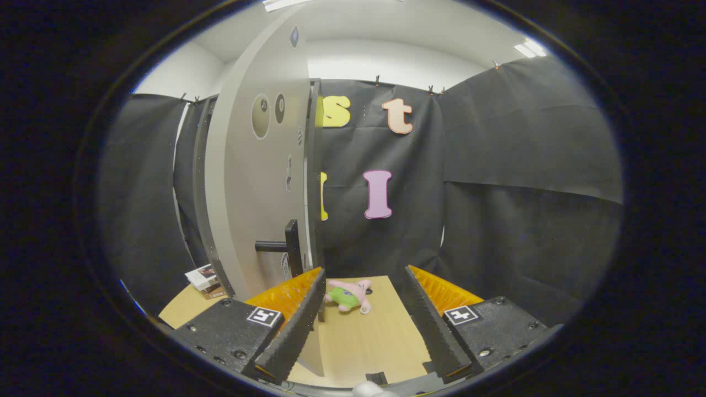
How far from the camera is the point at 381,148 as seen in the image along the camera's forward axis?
95.3 cm

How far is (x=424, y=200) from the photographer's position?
100.4cm

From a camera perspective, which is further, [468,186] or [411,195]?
[411,195]

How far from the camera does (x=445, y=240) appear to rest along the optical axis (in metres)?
0.99

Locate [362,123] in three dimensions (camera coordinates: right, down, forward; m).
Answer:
(0.021, -0.536, 0.928)

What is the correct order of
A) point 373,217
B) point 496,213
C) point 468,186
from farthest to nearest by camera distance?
point 373,217, point 468,186, point 496,213

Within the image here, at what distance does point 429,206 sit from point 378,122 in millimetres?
632

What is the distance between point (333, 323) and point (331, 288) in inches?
8.05

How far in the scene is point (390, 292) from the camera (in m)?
0.78

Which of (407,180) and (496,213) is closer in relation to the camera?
(496,213)

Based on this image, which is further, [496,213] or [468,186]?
[468,186]

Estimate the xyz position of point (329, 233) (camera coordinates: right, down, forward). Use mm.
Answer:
(-165, 179, 993)

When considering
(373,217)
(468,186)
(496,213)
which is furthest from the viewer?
(373,217)

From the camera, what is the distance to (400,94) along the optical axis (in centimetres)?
90.6

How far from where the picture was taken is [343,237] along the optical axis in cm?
100.4

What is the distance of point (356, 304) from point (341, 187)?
670 mm

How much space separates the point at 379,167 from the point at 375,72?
30.44 inches

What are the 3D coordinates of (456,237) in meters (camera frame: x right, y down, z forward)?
(0.550, 0.205, 0.897)

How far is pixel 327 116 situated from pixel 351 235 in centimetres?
79.5

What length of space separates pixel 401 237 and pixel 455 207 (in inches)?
14.99

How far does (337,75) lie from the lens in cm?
86.1

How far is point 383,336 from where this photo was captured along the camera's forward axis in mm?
482

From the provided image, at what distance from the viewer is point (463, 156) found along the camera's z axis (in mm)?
809
